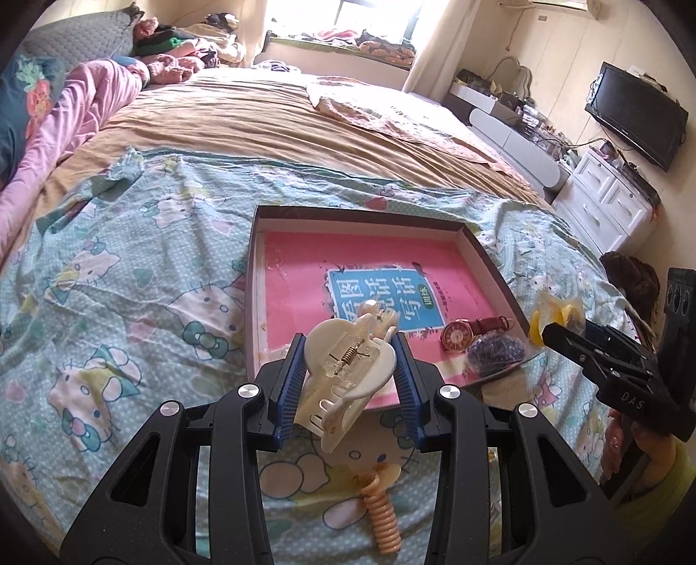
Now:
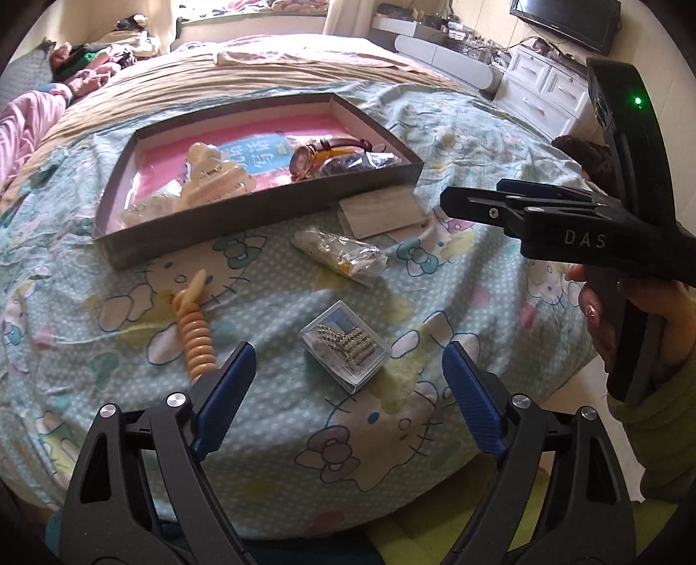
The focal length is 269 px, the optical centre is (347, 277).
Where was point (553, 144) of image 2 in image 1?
[604, 263]
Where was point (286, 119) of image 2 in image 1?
[416, 242]
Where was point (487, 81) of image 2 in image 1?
[554, 179]
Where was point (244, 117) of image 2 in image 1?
[380, 229]
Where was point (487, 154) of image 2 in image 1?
hidden
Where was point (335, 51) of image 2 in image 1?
[430, 128]
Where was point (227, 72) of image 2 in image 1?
[331, 127]
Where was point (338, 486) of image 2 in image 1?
out of view
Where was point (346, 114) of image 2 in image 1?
[474, 257]
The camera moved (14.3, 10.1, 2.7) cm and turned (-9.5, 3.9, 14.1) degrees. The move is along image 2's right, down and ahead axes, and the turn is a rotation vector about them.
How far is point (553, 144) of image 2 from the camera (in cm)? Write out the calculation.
Match in image 1: (604, 263)
Lens distortion: too large to triangulate
Depth ≈ 84.9 cm
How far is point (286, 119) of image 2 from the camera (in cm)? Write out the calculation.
Match in image 1: (416, 242)
Lens distortion: too large to triangulate
Depth ≈ 33.3 cm
